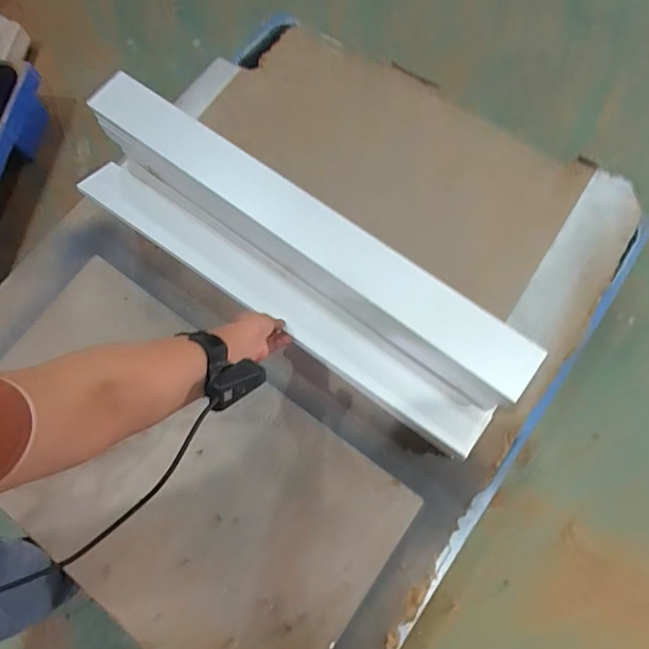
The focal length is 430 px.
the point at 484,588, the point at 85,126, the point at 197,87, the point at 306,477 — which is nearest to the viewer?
the point at 306,477

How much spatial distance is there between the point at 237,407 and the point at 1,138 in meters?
0.870

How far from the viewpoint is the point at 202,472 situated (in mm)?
758

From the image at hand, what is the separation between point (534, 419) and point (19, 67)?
4.721 ft

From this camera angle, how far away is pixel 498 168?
969 mm

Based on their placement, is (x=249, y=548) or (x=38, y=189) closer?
(x=249, y=548)

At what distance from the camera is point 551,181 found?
913 millimetres

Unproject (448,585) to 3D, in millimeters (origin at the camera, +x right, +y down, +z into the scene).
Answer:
(236, 495, 834)

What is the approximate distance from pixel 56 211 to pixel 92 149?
0.207m

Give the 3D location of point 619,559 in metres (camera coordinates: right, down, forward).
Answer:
(0.565, 0.448, 0.838)

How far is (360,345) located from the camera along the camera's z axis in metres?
0.711

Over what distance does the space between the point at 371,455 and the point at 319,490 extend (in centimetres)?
10.7

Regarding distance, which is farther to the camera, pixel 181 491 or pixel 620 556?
pixel 620 556

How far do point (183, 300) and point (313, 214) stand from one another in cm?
36.1

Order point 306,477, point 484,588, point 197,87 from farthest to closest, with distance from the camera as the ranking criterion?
point 197,87 > point 484,588 > point 306,477

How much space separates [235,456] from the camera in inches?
30.24

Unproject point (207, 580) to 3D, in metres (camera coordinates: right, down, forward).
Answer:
(-0.193, 0.424, 0.725)

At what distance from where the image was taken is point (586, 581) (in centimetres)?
83.2

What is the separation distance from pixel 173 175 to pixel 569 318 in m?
0.748

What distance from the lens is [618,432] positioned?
896 millimetres

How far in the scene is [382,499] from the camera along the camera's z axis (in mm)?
743

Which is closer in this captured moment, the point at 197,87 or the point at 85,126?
the point at 197,87

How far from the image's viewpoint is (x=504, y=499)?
865 mm
